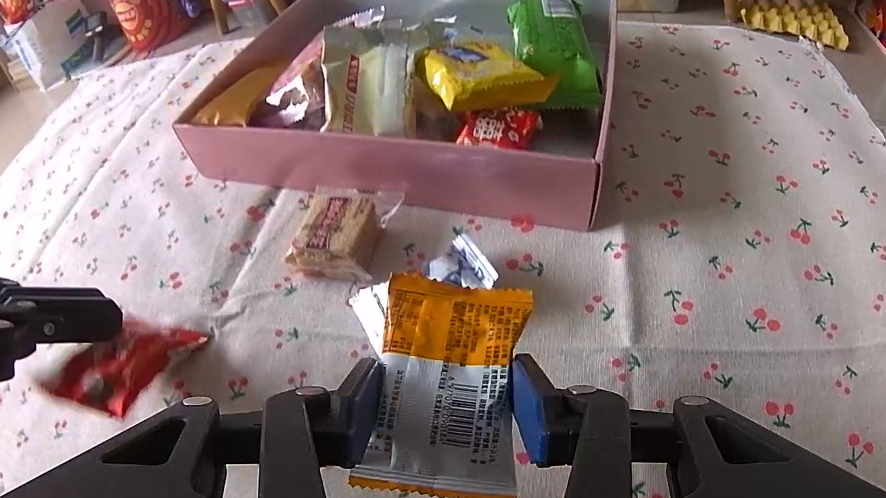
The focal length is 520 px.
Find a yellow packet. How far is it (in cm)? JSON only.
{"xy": [473, 75], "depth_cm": 25.6}
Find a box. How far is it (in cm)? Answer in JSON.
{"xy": [549, 184], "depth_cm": 23.3}
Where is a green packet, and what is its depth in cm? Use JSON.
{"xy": [549, 38], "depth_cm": 28.8}
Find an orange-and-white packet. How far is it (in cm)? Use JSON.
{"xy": [443, 439], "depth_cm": 12.5}
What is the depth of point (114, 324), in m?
0.22
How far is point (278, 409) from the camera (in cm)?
8.5
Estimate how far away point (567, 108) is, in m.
0.31
